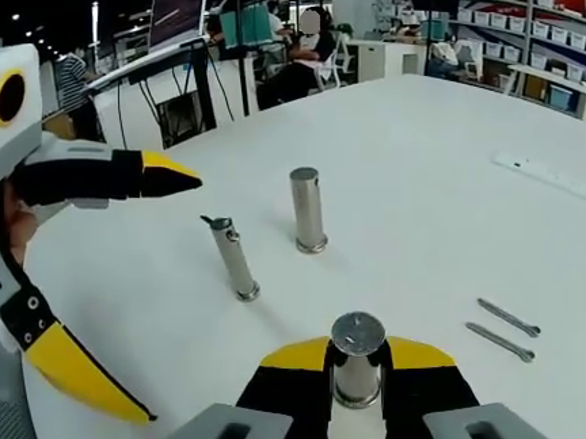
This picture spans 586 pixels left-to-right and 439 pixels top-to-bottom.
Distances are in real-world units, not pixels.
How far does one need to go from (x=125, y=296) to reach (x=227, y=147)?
0.936 ft

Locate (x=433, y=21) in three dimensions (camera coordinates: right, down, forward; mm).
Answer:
(1690, -2589, 2709)

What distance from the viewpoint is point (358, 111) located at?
50.9 cm

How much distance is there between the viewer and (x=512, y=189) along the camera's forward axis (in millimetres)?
257

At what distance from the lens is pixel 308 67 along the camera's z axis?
2.090 metres

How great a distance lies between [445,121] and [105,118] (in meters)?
1.883

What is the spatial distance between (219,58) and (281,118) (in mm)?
1835

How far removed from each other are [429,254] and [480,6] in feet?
18.062

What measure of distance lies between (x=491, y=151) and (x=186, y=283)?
0.420m

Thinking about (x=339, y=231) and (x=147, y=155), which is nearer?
(x=147, y=155)

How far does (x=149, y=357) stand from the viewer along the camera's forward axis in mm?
161

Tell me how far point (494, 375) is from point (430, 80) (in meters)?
0.935

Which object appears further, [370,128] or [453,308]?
[370,128]

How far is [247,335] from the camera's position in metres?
0.171

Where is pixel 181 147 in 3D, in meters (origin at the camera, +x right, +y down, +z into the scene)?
(-0.197, -0.122, 0.459)

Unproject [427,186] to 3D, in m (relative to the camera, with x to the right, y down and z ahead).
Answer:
(0.143, -0.035, 0.280)

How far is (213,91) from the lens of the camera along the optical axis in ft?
6.054

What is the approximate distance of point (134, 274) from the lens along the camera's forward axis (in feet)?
0.743

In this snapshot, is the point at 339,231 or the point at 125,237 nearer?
the point at 339,231

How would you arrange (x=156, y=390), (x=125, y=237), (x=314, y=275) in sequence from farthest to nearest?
(x=125, y=237)
(x=314, y=275)
(x=156, y=390)

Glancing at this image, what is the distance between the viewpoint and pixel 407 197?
0.269 metres

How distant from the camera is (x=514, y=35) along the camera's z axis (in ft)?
9.123

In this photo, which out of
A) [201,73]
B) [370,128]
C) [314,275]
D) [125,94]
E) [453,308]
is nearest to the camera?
[453,308]
